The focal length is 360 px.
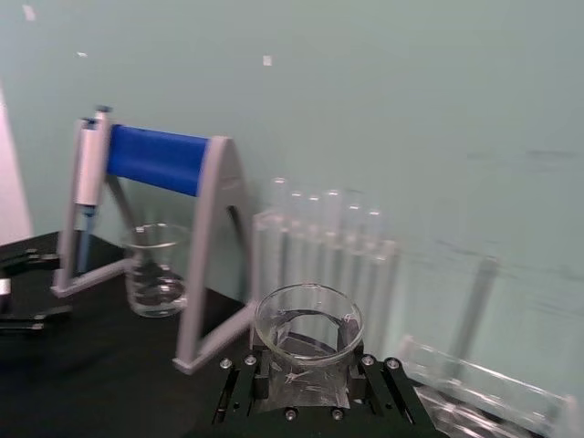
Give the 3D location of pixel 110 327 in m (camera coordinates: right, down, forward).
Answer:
(-0.249, 0.150, 0.497)

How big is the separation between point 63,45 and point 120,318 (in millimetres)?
529

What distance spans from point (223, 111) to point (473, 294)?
1.259 feet

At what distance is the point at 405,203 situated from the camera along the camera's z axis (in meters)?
0.387

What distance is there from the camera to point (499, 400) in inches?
14.54

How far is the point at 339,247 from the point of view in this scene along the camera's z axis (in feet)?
1.237

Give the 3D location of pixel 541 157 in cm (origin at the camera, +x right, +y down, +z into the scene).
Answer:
(21.8, -5.4, 30.8)

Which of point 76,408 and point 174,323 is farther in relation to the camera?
point 174,323

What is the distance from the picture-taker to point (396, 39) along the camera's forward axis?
348 mm

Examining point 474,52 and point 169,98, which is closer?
point 474,52

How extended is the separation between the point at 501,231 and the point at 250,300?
1.153 ft

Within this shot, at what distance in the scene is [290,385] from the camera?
0.142 m

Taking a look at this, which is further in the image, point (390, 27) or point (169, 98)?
point (169, 98)

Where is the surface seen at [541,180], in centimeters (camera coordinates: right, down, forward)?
(22.1, -3.4, 31.2)

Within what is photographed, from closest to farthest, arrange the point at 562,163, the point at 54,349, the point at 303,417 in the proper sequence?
the point at 303,417 < the point at 562,163 < the point at 54,349

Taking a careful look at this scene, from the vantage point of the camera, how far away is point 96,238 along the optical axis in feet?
2.511

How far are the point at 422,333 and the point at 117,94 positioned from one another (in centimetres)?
61.0

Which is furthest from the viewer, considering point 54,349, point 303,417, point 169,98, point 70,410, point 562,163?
point 169,98

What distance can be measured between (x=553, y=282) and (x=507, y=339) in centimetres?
7.7

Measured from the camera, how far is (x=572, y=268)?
317mm

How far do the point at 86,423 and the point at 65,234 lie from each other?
29.7cm

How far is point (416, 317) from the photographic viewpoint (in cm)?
41.5

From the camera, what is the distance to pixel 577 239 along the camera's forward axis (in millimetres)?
309
